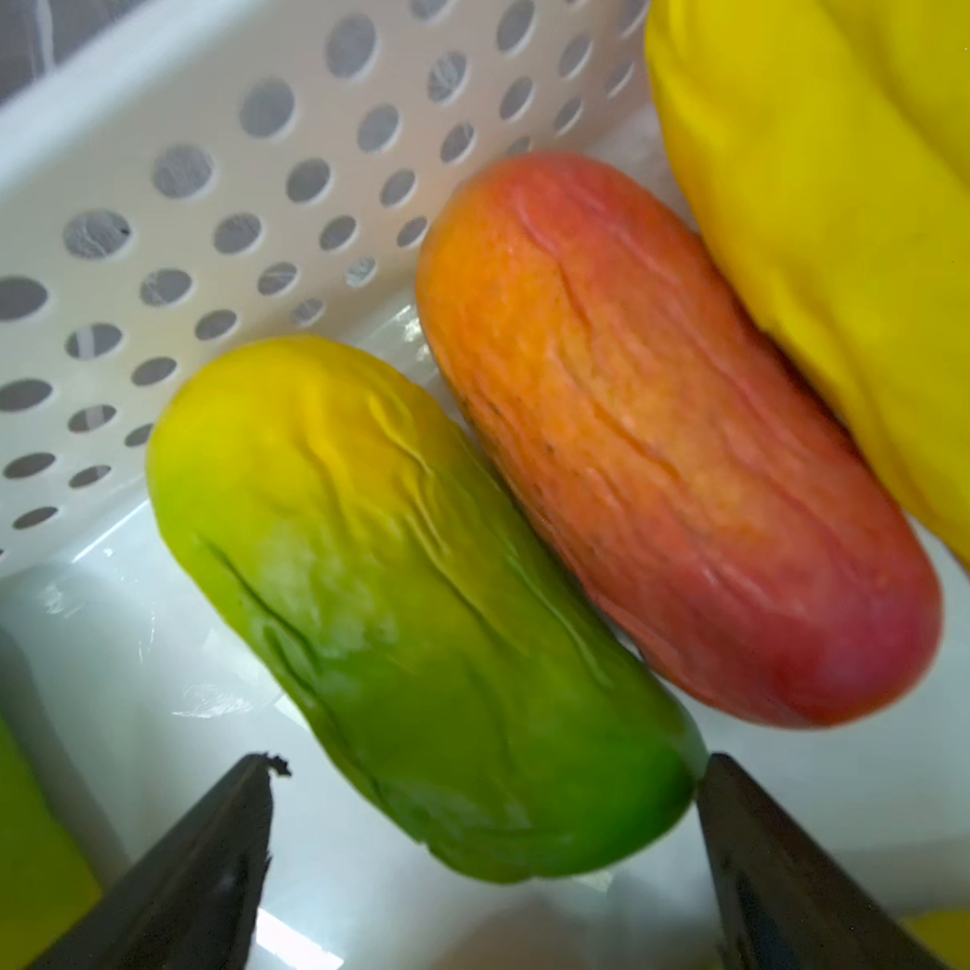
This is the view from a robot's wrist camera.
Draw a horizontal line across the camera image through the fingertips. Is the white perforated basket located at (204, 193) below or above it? Above.
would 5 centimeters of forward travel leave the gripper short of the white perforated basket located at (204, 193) No.
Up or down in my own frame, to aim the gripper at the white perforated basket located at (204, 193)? Up.
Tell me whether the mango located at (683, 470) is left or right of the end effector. Right.
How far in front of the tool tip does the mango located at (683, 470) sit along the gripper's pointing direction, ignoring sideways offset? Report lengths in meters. 0.014 meters.
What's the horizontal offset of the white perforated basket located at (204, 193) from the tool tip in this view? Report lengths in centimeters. Left by 4.4 centimeters.
